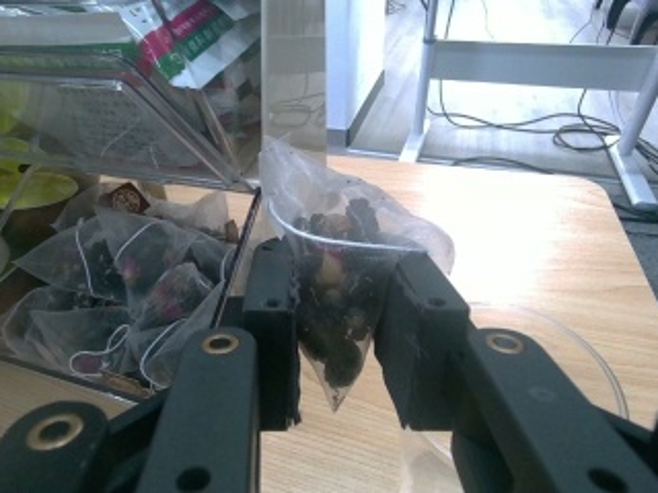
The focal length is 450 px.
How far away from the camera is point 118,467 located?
58mm

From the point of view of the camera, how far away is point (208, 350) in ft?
0.222

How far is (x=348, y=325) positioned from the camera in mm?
93

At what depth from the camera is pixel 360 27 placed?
183.4 cm

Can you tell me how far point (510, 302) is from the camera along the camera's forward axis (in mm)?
302

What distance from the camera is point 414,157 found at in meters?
1.734

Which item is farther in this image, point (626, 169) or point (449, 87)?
point (449, 87)

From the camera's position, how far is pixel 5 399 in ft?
0.793

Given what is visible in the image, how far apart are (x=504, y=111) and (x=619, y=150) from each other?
0.540 m

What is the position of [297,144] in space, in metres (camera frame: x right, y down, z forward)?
(-0.015, -0.047, 0.207)

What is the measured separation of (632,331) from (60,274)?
1.090 ft

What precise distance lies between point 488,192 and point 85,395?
350 millimetres

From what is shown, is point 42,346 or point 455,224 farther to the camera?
point 455,224

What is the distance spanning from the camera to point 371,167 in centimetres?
44.7

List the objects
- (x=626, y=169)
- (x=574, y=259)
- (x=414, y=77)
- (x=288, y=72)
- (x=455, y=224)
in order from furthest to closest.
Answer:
(x=414, y=77) → (x=626, y=169) → (x=455, y=224) → (x=574, y=259) → (x=288, y=72)

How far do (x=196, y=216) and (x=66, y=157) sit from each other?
0.243 ft

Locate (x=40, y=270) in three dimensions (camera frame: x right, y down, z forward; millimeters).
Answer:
(-151, 12, 222)
